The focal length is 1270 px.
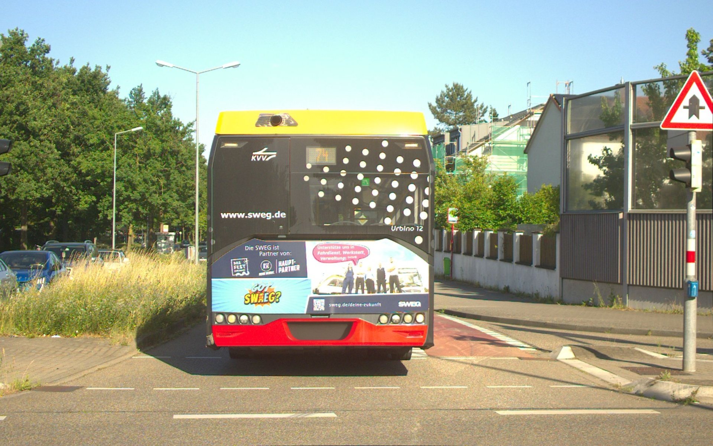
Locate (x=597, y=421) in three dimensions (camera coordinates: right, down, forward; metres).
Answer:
(2.18, 1.80, 11.41)

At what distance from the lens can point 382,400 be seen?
13.2 meters

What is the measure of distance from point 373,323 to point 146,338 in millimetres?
6553

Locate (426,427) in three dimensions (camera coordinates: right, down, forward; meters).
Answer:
(0.62, 1.80, 11.01)

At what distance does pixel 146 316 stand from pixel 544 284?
20.3 meters

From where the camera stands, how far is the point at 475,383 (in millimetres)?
15013

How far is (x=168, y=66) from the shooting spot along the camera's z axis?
51.3 m

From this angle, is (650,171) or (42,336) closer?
(42,336)

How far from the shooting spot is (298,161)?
13751 millimetres

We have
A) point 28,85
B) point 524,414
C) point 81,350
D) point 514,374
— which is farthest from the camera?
point 28,85

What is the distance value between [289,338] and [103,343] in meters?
6.30

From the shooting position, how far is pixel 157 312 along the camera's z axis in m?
20.8

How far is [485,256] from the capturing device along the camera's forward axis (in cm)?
4871

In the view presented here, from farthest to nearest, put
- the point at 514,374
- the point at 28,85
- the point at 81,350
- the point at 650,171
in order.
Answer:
the point at 28,85 → the point at 650,171 → the point at 81,350 → the point at 514,374

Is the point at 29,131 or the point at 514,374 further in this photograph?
the point at 29,131

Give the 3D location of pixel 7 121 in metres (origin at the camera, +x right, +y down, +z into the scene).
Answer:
(-20.85, -5.80, 76.64)

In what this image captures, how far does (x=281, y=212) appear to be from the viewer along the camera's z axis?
13724 millimetres

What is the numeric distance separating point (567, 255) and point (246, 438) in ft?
84.4

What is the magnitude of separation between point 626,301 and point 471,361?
1402 centimetres

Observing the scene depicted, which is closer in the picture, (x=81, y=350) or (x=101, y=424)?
(x=101, y=424)

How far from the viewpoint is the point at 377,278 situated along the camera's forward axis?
1375 centimetres

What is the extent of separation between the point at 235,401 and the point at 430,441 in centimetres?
334

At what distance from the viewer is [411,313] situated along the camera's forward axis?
45.1 ft
